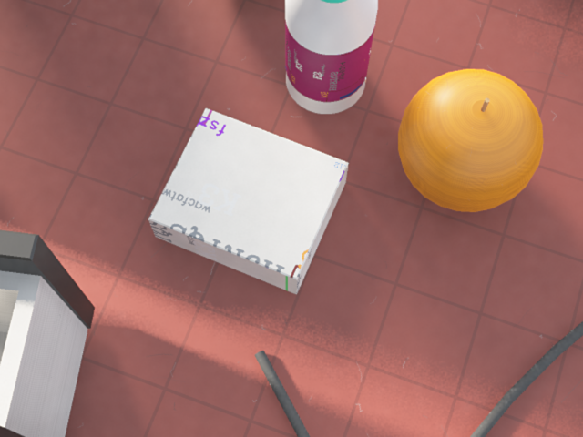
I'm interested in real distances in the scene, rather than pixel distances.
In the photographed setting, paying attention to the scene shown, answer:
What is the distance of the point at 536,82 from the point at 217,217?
219 millimetres

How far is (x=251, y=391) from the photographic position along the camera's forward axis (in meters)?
0.47

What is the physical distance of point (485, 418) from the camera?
1.525 ft

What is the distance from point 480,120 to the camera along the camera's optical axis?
451 mm

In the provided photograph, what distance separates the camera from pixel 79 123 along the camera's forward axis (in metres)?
0.53

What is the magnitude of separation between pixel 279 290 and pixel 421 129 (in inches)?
4.71

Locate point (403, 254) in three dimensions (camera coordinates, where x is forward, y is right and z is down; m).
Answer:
(0.502, 0.064, 0.021)

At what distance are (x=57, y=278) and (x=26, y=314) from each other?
2.9 centimetres

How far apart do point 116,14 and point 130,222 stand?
144mm

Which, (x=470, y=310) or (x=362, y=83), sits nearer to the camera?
(x=470, y=310)

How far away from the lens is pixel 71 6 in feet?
1.84

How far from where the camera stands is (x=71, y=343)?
1.470 ft

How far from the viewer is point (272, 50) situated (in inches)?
21.66

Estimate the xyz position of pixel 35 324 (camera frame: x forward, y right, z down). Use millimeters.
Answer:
(387, -113, 47)

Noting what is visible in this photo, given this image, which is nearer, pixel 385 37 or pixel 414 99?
pixel 414 99

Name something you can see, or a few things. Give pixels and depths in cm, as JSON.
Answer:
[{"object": "box", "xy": [250, 200], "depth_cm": 48.2}]

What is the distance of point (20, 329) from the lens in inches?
14.86

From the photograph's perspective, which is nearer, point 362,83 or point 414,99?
point 414,99
